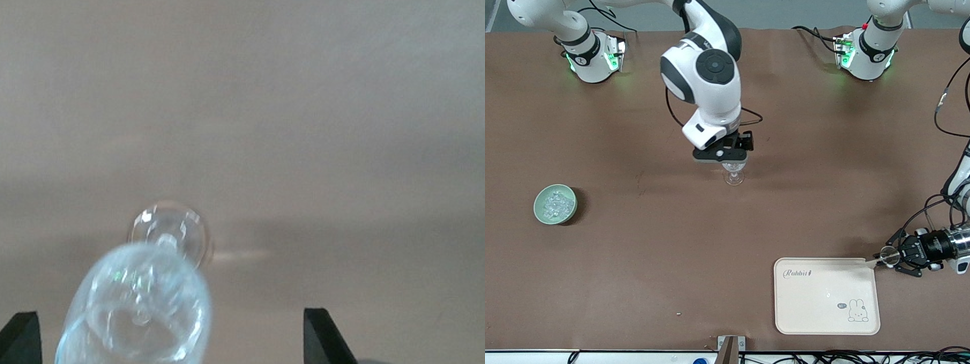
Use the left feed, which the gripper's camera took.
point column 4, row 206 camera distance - 377 millimeters
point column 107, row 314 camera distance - 217 millimeters
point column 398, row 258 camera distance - 405 millimeters
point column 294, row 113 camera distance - 380 millimeters
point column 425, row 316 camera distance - 415 millimeters
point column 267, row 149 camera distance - 383 millimeters
